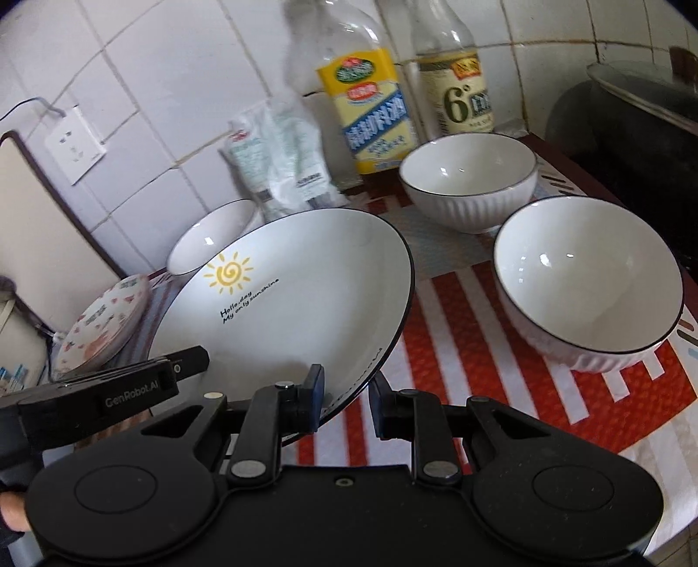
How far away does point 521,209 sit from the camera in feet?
0.568

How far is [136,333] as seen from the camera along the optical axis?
0.366m

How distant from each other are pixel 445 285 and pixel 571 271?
0.320 feet

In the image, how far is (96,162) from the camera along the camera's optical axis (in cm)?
31.5

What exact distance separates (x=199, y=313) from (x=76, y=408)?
132mm

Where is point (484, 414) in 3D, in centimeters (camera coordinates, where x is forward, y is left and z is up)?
(7.7, -3.8, -3.0)

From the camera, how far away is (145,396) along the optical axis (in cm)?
13.3

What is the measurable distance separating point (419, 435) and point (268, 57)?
37.3cm

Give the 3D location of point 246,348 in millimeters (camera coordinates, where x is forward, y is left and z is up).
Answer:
(197, 61, -30)

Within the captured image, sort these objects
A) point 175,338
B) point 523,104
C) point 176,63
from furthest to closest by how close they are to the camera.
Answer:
point 523,104 > point 176,63 > point 175,338

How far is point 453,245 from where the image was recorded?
0.261 metres

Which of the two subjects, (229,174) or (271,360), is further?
(229,174)

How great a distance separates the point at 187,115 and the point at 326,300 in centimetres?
30.5

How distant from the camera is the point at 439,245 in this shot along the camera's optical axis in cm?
26.6

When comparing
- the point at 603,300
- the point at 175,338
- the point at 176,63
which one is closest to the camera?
the point at 603,300

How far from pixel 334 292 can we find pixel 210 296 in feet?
0.320

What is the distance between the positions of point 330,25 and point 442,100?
13.8cm

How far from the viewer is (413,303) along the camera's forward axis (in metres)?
0.237

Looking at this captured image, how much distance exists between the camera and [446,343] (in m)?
0.204

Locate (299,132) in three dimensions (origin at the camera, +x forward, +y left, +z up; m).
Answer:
(0.324, 0.048, 0.188)

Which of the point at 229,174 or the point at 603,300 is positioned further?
the point at 229,174

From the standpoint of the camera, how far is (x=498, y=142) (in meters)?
0.246

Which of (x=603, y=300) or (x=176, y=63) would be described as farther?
(x=176, y=63)
